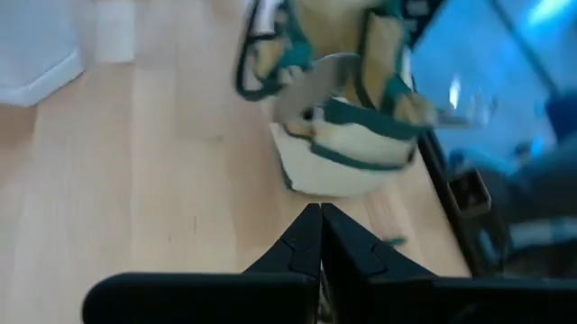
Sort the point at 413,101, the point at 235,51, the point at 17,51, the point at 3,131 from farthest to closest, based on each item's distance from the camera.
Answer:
1. the point at 235,51
2. the point at 3,131
3. the point at 17,51
4. the point at 413,101

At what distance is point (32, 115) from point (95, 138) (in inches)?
2.75

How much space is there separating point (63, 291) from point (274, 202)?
0.197 m

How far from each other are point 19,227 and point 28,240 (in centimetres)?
1.6

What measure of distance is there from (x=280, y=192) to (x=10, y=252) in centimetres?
24.4

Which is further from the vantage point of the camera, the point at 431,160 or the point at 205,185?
the point at 431,160

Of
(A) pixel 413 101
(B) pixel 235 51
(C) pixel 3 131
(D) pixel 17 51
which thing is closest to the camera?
(A) pixel 413 101

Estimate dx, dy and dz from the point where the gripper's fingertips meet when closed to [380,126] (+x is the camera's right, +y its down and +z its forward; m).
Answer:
(0.052, -0.046, 0.091)

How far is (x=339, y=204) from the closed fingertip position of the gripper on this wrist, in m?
0.212

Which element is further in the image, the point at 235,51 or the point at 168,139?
the point at 235,51

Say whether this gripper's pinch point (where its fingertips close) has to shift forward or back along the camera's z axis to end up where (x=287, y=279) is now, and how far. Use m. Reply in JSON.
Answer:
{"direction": "back", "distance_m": 0.075}

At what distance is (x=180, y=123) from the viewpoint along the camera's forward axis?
327 millimetres

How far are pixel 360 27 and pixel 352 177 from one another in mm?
157

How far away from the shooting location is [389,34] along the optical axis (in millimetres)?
264

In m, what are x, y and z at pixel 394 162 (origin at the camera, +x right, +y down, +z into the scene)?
(0.082, -0.002, 0.231)

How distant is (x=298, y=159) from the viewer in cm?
25.4

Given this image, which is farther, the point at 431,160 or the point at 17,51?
the point at 431,160

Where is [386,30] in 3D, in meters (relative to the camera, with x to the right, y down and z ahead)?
(0.088, -0.125, 0.268)

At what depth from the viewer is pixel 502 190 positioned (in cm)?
28.9

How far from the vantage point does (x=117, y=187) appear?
28.7 centimetres

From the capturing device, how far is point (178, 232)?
0.278 m

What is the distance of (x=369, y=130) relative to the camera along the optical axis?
20.4 centimetres

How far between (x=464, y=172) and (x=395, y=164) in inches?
5.02

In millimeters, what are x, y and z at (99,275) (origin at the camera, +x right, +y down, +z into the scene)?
(-168, 97, 253)

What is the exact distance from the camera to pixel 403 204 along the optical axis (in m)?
0.328

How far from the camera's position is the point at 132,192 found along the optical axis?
0.287 m

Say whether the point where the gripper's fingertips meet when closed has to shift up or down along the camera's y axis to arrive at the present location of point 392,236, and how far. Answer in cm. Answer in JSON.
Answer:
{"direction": "down", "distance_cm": 5.7}
